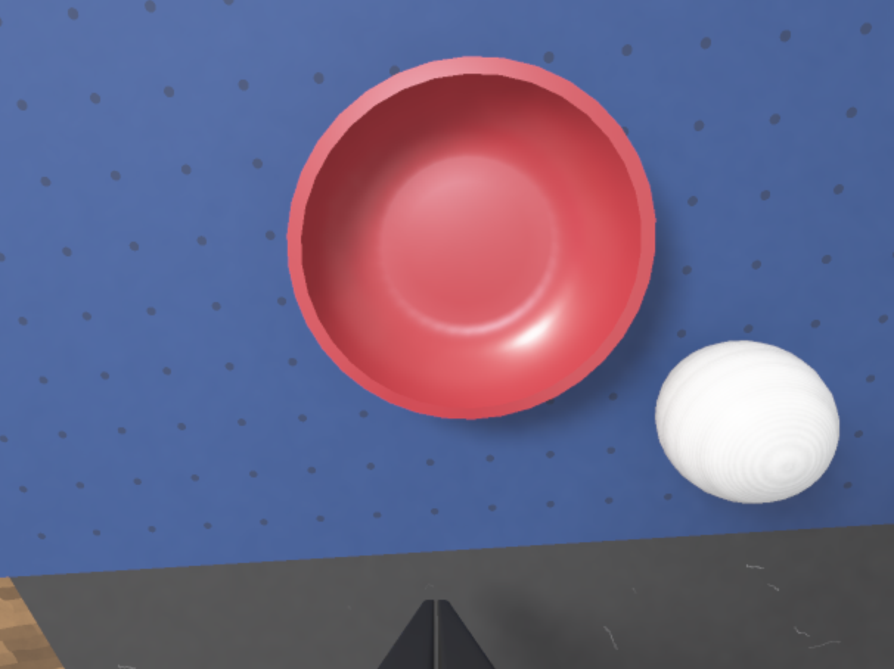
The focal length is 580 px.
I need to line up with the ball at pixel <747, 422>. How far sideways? 6.5 centimetres right.
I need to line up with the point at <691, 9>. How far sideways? 5.4 centimetres right.
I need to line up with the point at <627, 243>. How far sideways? 4.2 centimetres right.
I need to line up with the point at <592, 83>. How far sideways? 3.4 centimetres right.
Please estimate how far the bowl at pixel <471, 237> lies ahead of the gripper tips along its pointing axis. Roughly 2.3 centimetres.
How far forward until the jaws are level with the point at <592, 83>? 2.7 centimetres more.
